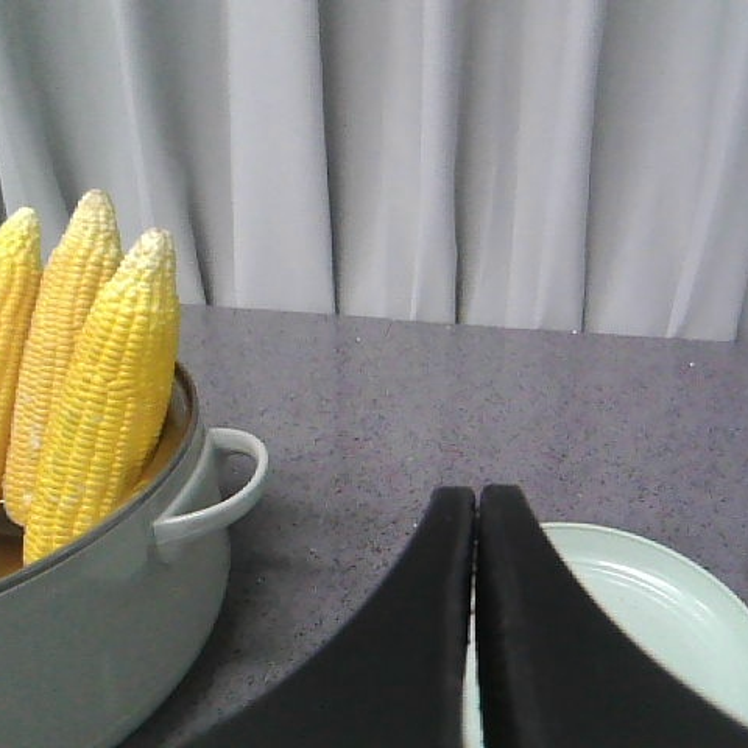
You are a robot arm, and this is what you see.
the pale green plate offset left or right of the gripper = Right 10.3 centimetres.
left or right from the jaws to the corn seen at (108,412) = Left.
the pale green plate distance to camera = 45.1 centimetres.
the pale green plate vert. offset from the tool axis, wrist cam = Down 22.4 centimetres.
TCP approach offset of the corn seen at (108,412) = 21.8 centimetres.
